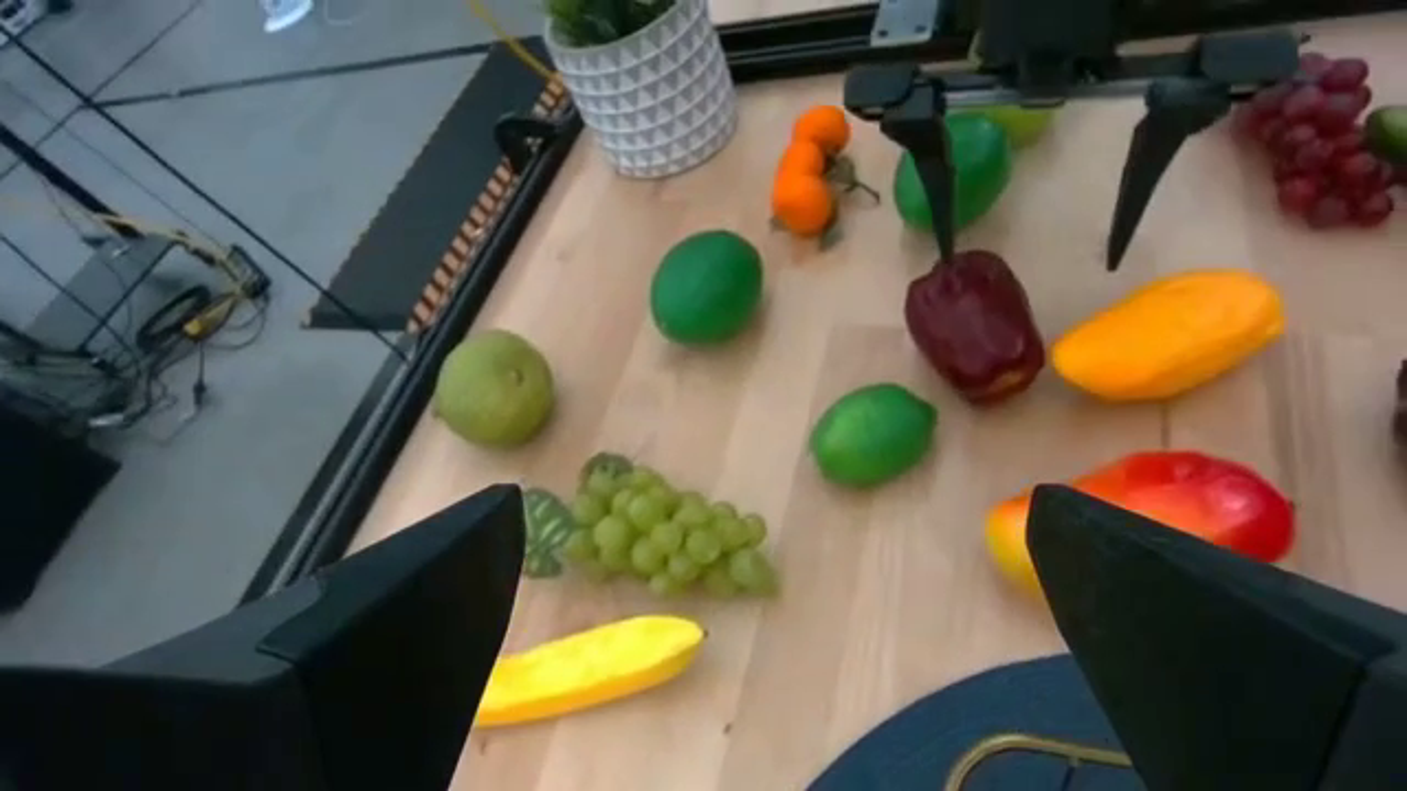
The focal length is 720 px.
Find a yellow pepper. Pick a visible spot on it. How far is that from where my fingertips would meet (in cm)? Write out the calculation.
Where the fingertips would meet: pixel (775, 527), depth ≈ 11.0 cm
Yellow pepper: pixel (1199, 319), depth ≈ 34.3 cm
Forward = object depth - fingertip depth = 34.3 - 11.0 = 23.3 cm
Right of the fingertips ≈ 22.8 cm
Down from the fingertips ≈ -5.9 cm
Total distance = sqrt(forward^2 + right^2 + down^2) = sqrt(23.3^2 + 22.8^2 + (-5.9)^2) = 33.1 cm
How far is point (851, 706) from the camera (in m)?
0.338
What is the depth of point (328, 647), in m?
0.062
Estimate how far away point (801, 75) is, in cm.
63.6
